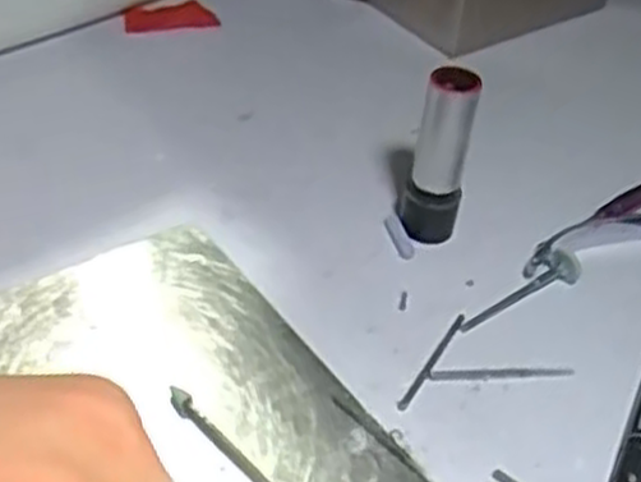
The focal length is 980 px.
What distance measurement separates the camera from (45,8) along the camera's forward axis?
1.313ft

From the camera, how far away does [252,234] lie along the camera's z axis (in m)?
0.333

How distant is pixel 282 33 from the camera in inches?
16.82

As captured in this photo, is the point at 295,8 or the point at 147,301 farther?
the point at 295,8

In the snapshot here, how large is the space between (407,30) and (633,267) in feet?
0.533

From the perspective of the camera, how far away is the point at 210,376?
0.279 metres

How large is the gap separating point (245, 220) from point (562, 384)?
0.390ft

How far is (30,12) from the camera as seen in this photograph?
396 mm

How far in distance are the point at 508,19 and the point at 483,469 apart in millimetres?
237

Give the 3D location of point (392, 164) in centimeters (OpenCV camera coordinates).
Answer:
(2.7, -2.9, 36.7)

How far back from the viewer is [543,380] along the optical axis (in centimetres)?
29.1

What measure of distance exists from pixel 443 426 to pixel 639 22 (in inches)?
10.98

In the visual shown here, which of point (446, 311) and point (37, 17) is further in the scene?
point (37, 17)

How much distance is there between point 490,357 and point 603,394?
34mm

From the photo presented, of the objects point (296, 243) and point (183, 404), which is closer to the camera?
point (183, 404)

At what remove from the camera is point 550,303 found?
316mm

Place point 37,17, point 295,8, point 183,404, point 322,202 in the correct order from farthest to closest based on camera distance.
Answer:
point 295,8 > point 37,17 > point 322,202 > point 183,404

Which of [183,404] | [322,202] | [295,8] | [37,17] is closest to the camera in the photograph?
[183,404]

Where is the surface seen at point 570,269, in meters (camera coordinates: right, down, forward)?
(0.081, 0.009, 0.319)

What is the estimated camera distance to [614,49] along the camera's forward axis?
0.459 metres

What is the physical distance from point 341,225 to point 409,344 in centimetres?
5.7

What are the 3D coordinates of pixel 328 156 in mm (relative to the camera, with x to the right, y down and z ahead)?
(3, -31, 363)

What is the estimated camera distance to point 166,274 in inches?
12.32
